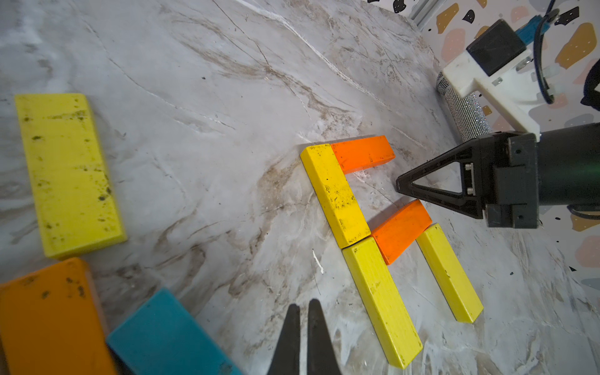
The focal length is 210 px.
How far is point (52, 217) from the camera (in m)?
0.103
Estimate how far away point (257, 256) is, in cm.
15.2
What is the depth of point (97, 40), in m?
0.160
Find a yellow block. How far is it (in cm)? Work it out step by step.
Position in the image: (388, 314)
Endpoints: (367, 311), (400, 296)
Apparent size = sqrt((400 - 367)**2 + (311 - 296)**2) = 36 px
Real size ~ 3.1 cm
Depth = focal length * real size / apparent size = 210 * 3.1 / 36 = 18.1 cm
